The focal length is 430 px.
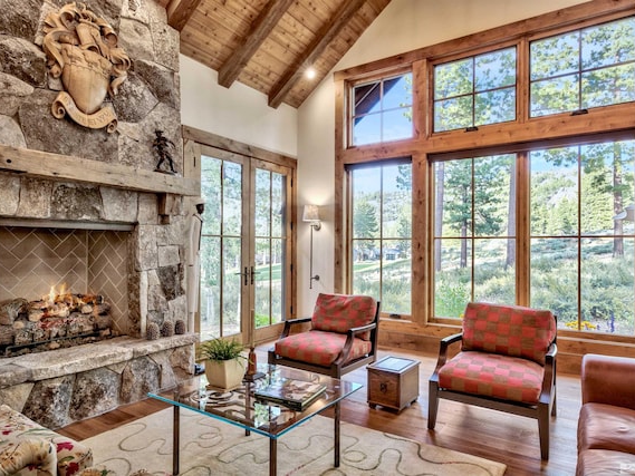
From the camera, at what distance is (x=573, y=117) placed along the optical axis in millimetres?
4363

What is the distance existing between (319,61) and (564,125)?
3.00 m

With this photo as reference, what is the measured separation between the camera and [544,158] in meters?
4.60

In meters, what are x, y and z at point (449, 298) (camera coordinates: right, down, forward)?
(1.55, 0.71, 5.13)

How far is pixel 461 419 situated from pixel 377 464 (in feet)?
3.14

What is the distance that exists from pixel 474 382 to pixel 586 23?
3814 millimetres

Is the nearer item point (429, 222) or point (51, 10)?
point (51, 10)

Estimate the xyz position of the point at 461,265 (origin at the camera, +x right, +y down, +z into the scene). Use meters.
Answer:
(1.66, 0.32, 5.04)

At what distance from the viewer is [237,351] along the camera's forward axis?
2.60m

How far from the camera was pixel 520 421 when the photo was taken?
3151 mm

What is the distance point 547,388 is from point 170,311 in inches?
122

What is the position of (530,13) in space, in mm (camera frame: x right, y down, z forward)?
(2219, -2338, 4563)

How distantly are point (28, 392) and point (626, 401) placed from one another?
11.6 feet

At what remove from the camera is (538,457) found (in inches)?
104

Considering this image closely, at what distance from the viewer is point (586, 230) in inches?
173

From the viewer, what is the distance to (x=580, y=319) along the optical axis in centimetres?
441

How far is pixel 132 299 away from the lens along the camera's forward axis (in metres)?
3.81

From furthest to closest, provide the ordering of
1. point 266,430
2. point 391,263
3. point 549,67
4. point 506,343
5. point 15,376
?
point 391,263 → point 549,67 → point 506,343 → point 15,376 → point 266,430

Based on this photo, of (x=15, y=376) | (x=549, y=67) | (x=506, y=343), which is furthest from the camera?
(x=549, y=67)

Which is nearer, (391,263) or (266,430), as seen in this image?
(266,430)

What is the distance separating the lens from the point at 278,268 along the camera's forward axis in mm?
5857

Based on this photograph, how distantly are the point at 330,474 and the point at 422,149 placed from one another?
382 centimetres

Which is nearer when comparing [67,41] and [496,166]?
[67,41]
